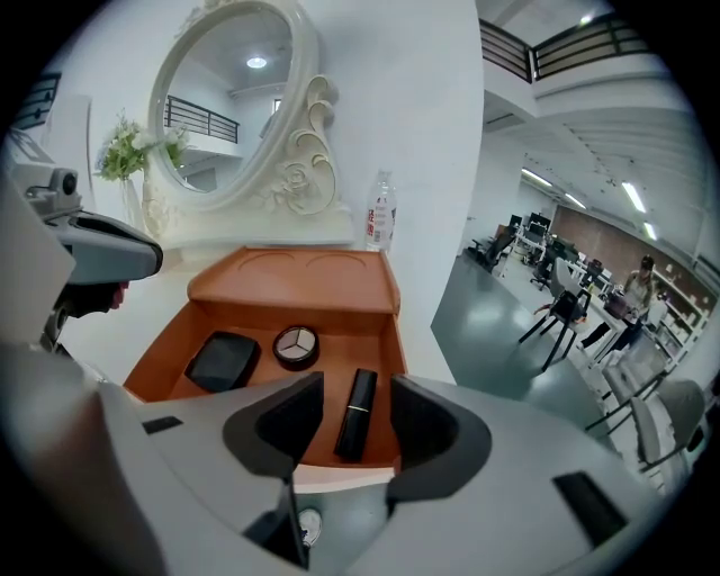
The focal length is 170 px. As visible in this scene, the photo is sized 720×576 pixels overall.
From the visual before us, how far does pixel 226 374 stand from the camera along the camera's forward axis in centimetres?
13.1

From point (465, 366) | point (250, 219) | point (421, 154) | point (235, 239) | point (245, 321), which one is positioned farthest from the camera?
point (465, 366)

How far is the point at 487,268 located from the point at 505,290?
83.2 cm

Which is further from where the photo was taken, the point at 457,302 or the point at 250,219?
the point at 457,302

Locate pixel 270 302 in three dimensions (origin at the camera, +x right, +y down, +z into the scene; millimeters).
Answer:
(-85, 11, 159)

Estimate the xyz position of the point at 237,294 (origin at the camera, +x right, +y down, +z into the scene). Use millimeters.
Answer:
(-130, 3, 166)

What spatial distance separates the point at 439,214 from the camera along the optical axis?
0.393m

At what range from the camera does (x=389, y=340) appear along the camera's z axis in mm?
163

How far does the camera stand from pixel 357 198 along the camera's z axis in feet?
1.227

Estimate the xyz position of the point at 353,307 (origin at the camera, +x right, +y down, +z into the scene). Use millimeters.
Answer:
(-2, 15, 159)

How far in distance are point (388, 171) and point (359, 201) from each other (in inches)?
3.88

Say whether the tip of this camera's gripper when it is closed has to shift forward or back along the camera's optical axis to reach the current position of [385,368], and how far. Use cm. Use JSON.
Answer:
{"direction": "forward", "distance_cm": 6.0}

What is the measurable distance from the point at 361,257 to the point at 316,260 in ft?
0.228

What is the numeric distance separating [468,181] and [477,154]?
77 mm

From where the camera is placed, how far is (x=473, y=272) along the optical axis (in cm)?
237.3

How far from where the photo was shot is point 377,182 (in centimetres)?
34.7

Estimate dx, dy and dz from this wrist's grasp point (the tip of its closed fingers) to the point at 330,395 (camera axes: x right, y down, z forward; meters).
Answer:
(-0.017, 0.047, 0.041)

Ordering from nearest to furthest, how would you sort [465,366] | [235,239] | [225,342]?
1. [225,342]
2. [235,239]
3. [465,366]

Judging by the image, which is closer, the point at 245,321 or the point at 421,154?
the point at 245,321

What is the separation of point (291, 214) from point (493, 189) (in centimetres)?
369.1

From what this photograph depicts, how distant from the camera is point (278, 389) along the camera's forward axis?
7.0 centimetres

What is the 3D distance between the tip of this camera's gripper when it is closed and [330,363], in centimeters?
7.6

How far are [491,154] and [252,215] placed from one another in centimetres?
376.8

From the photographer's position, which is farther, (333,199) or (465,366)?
(465,366)

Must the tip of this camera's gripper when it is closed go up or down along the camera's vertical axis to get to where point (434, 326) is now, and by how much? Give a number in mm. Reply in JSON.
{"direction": "down", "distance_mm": 272}

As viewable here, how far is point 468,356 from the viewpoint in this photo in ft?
3.978

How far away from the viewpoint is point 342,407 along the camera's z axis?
5.47 inches
